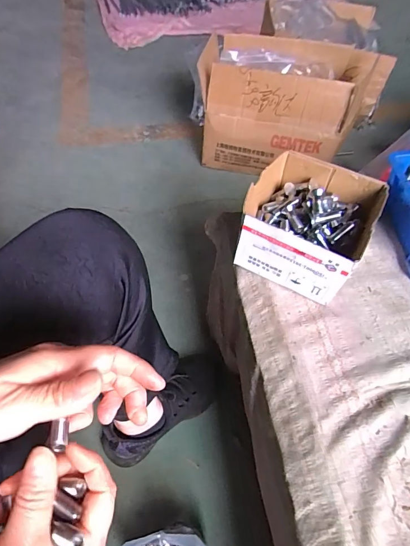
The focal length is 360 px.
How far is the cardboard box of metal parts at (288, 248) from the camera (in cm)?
45.7
